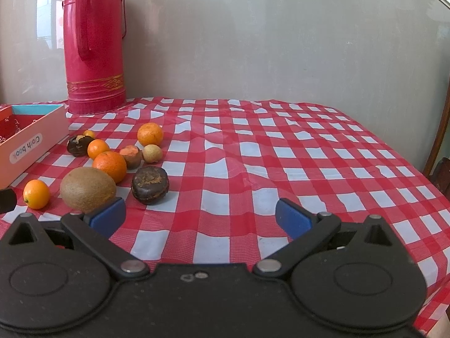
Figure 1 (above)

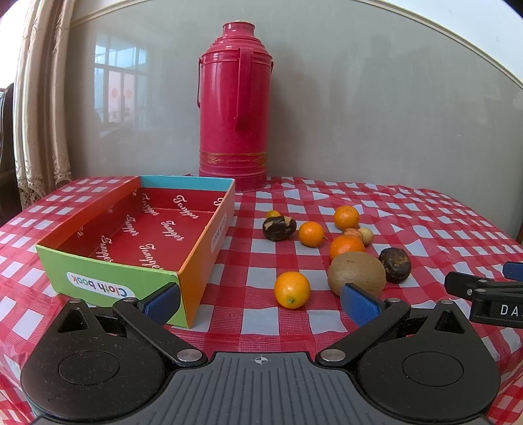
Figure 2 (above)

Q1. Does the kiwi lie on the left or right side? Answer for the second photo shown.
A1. right

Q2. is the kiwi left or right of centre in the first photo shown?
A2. left

